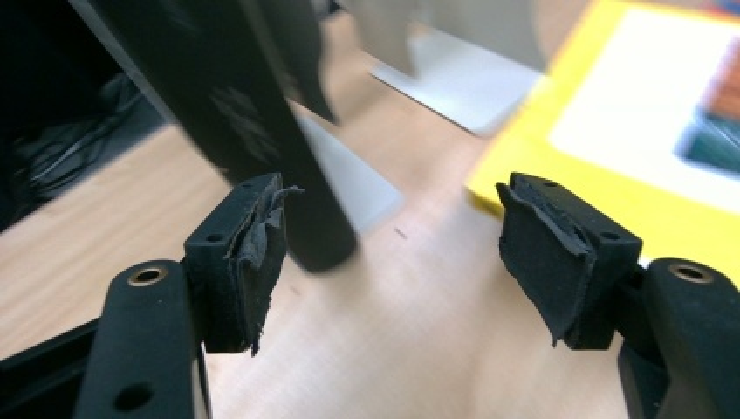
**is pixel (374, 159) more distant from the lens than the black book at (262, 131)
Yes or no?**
yes

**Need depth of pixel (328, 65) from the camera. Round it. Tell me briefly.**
Around 37 cm.

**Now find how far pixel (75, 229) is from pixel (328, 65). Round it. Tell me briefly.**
Looks like 26 cm.

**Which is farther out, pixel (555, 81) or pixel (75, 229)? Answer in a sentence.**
Pixel (75, 229) is further away.

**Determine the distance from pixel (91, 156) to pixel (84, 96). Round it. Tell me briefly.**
approx 25 cm

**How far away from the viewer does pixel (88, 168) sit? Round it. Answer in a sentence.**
Its depth is about 145 cm.

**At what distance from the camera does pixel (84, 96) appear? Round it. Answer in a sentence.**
It's about 135 cm away.

